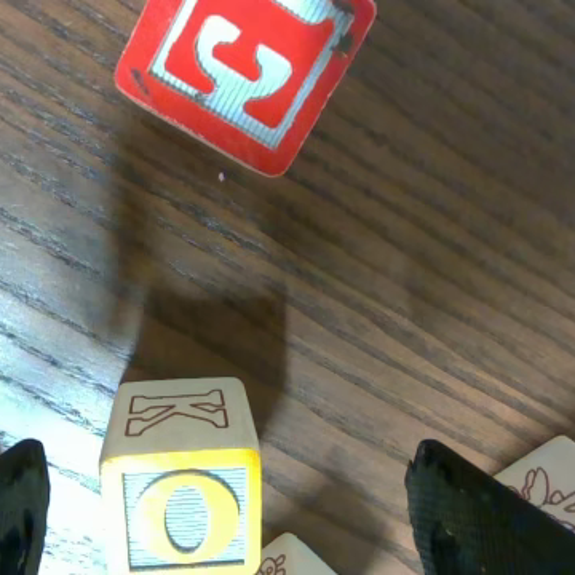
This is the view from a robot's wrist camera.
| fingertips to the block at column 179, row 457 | 0.8 centimeters. |
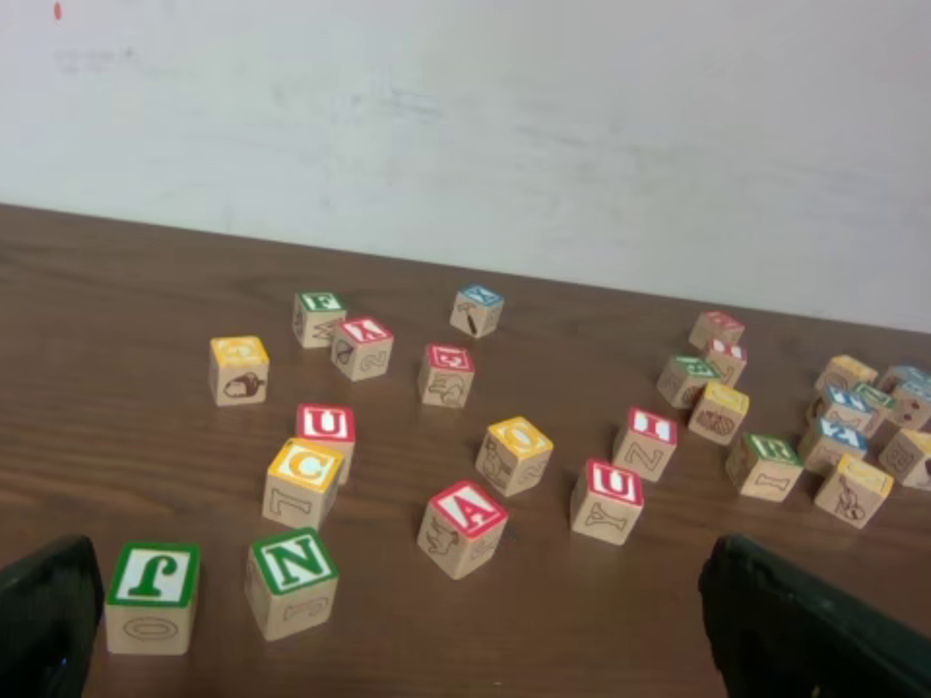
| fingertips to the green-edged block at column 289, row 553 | 17.9 centimeters. |
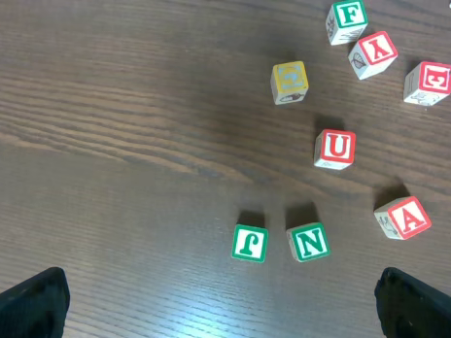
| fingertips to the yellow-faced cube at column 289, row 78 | 26.1 centimeters. |
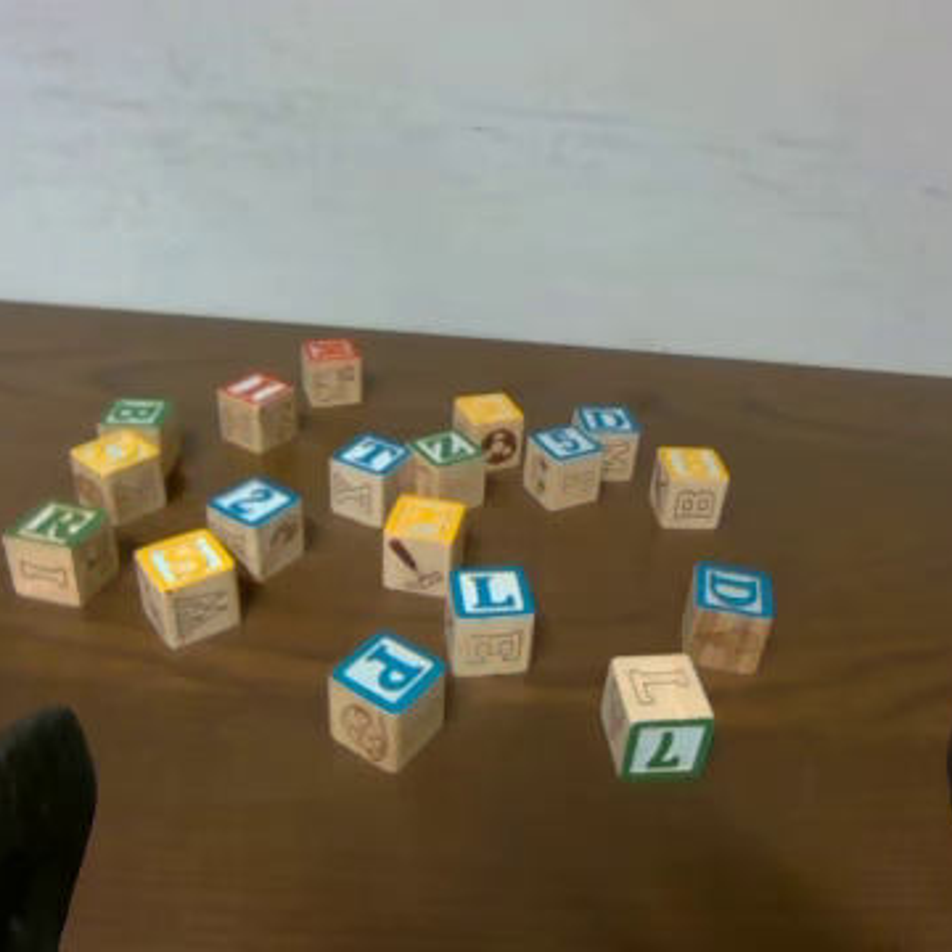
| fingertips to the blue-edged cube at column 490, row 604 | 22.9 centimeters. |
